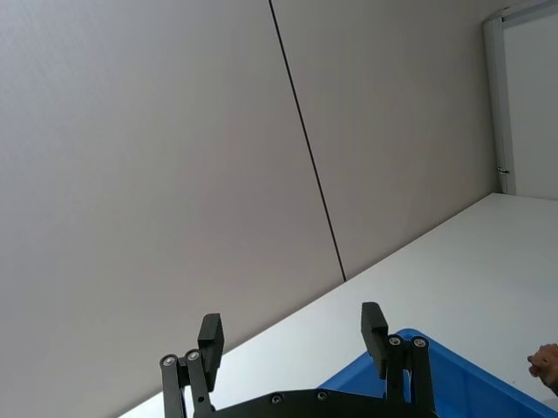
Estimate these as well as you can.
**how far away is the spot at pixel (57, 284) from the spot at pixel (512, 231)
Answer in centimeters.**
69.9

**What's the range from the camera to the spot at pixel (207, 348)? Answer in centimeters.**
16.1

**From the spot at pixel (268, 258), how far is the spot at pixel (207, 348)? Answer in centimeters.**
37.2

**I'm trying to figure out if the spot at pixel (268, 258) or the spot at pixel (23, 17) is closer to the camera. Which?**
spot at pixel (23, 17)

